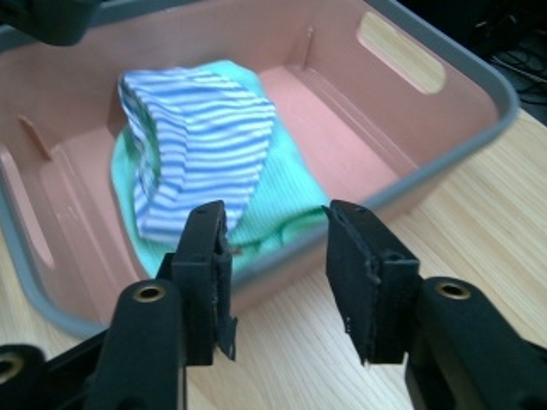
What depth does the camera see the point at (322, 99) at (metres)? I'd estimate 0.32 metres.
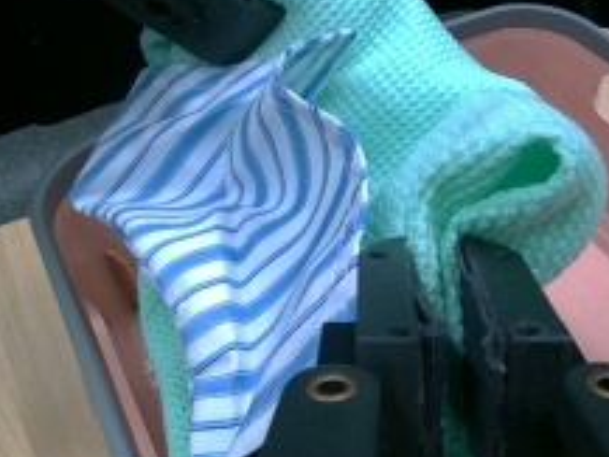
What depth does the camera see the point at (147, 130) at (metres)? I'd estimate 0.16 metres.
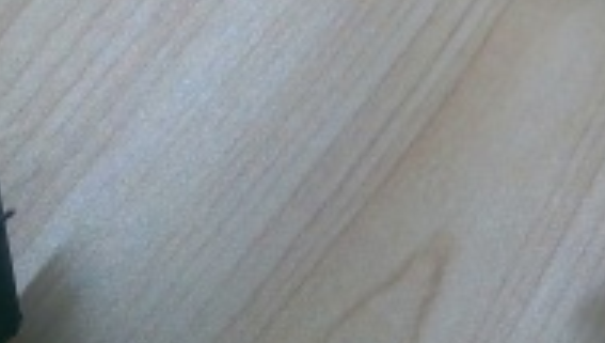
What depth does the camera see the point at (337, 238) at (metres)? I'd estimate 0.10 metres.
